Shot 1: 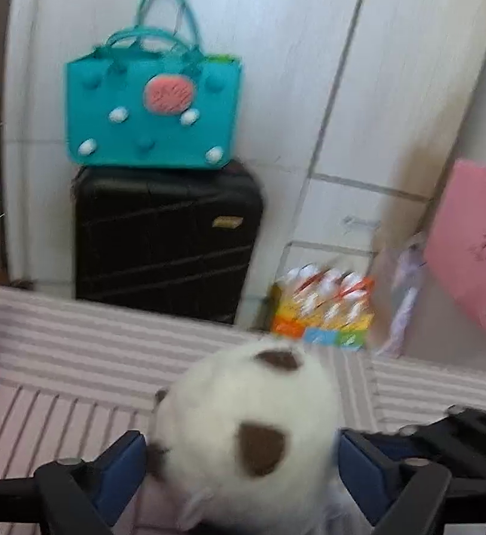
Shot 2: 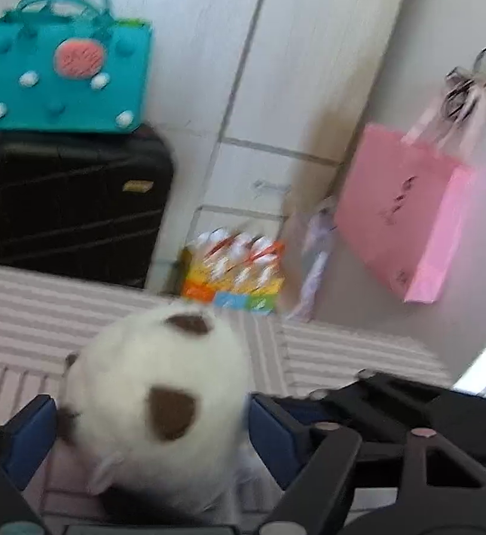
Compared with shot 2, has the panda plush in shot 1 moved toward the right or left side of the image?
Right
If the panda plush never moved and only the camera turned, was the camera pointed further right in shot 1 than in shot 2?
No
